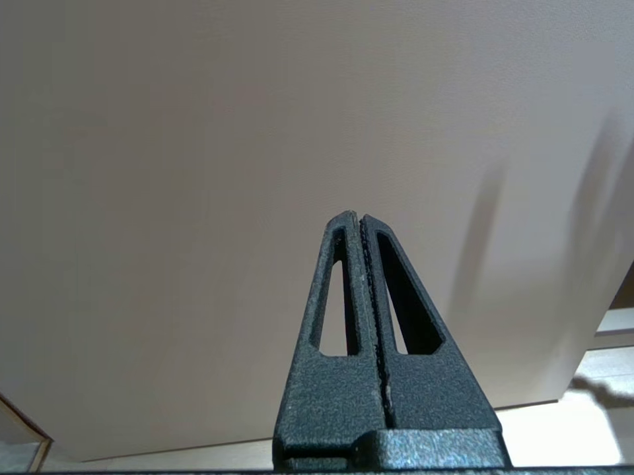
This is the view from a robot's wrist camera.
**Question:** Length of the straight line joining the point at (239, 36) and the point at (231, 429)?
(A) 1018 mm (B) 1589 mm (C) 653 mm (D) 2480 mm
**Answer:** (C) 653 mm

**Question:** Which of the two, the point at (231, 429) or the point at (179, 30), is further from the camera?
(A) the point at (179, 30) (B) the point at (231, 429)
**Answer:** (B) the point at (231, 429)

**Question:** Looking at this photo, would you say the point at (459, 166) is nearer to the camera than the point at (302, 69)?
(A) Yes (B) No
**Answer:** (B) No

